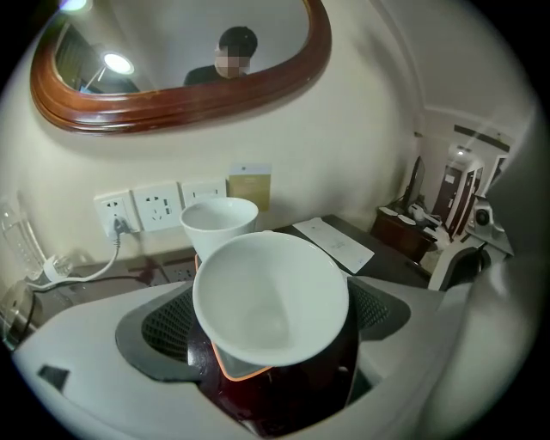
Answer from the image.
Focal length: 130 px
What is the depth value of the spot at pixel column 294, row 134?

About 0.288 m

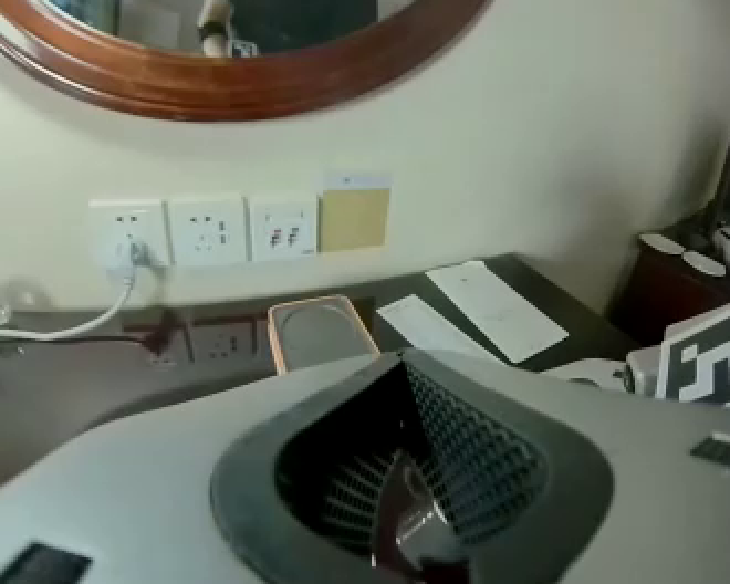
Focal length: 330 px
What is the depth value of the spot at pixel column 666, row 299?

About 0.856 m

